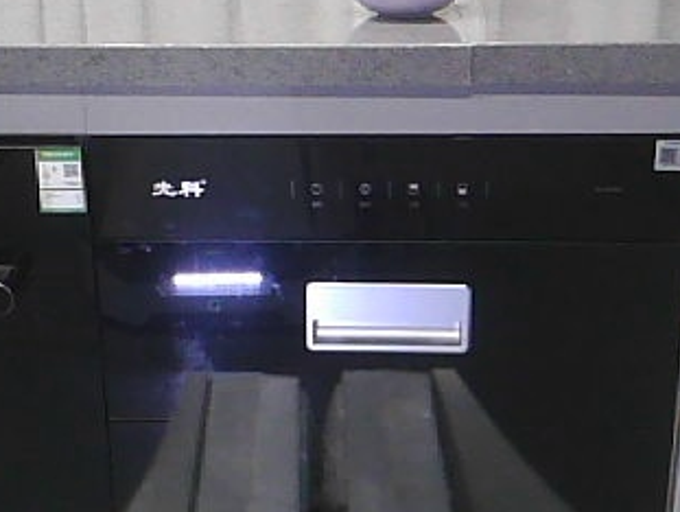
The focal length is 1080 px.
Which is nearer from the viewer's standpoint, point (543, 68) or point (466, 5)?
point (543, 68)

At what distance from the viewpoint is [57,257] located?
1078 mm

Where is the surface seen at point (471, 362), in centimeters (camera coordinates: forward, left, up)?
(112.5, -13.3, -10.8)

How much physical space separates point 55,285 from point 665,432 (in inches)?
25.33

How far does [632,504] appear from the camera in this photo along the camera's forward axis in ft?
3.911

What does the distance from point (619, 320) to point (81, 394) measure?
0.555 metres

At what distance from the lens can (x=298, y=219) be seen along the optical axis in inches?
42.02

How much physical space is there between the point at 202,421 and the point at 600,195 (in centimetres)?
99.3

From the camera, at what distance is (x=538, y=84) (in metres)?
0.999

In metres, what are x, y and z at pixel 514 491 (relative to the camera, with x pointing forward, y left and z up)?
(0.092, -0.014, -0.019)

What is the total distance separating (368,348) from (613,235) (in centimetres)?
27.0

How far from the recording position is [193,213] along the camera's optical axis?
1065 mm

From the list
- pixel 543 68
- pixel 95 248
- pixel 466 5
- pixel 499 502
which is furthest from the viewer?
pixel 466 5

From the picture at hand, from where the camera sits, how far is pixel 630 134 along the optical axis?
103.0 centimetres

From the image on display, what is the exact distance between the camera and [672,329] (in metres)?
1.109

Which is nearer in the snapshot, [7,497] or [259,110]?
[259,110]

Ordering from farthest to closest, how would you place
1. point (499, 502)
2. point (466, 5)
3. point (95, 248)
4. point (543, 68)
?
point (466, 5) → point (95, 248) → point (543, 68) → point (499, 502)

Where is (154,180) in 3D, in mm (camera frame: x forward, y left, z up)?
(1052, 181, 73)

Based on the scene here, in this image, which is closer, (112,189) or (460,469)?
(460,469)

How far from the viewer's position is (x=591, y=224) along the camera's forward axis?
1066 millimetres

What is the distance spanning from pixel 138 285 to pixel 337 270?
0.660 ft

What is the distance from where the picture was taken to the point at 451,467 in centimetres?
9.6

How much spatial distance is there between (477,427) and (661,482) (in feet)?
3.764
